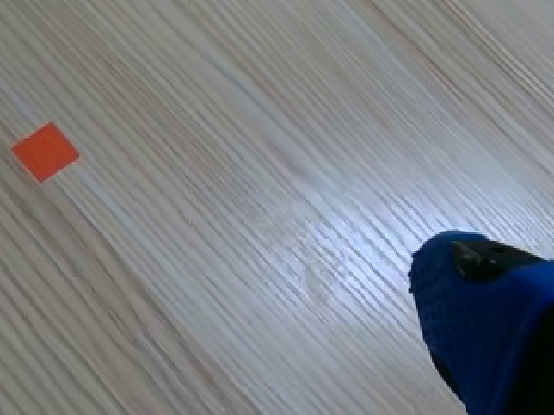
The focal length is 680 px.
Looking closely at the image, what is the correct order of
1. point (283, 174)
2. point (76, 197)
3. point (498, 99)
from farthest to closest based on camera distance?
point (498, 99), point (283, 174), point (76, 197)

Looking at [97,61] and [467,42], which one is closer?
[97,61]

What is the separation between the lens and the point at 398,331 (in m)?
0.28

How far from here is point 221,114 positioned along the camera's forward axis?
0.29m

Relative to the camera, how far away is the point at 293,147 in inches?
11.55

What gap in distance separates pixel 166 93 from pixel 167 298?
87 mm

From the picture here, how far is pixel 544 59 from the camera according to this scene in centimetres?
33.6

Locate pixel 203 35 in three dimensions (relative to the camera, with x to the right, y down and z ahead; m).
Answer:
(-0.033, -0.075, 0.297)

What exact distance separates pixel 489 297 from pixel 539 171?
244 mm

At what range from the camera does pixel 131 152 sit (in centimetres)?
27.5

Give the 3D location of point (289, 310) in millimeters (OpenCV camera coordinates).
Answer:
(5, 42, 274)

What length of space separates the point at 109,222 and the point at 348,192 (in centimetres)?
10.2

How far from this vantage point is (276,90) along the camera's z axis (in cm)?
29.8

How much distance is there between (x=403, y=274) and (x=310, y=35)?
11.4 centimetres

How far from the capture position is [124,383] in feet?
0.82

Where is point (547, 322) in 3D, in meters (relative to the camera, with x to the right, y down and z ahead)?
(0.033, 0.014, 0.087)

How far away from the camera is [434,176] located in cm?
30.6

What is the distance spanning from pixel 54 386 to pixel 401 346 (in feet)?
0.46

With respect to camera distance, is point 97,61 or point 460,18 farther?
point 460,18

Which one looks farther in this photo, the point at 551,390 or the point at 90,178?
the point at 90,178

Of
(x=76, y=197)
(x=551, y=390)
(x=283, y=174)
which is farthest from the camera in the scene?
(x=283, y=174)

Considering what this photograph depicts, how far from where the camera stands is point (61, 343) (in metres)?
0.25

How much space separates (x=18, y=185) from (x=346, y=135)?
141 millimetres
